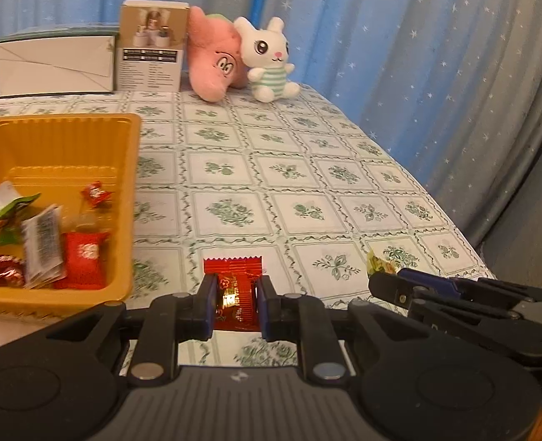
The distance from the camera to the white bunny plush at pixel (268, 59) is twenty-three inches.
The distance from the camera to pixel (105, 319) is three inches.
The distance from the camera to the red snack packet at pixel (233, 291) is six inches.
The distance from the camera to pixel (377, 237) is fifteen inches.
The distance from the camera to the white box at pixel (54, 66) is seventeen inches.
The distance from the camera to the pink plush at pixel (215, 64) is twenty-two inches.
